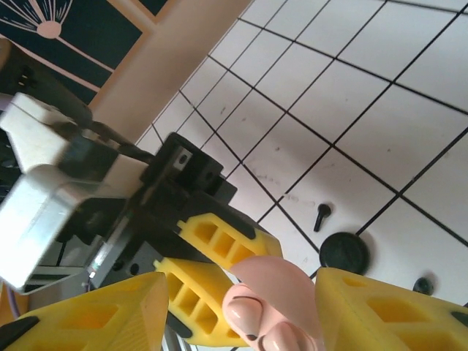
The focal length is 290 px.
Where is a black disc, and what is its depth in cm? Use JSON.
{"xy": [344, 253], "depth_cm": 28.3}
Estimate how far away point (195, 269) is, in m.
0.152
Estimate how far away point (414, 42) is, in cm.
34.2
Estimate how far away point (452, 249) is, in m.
0.246
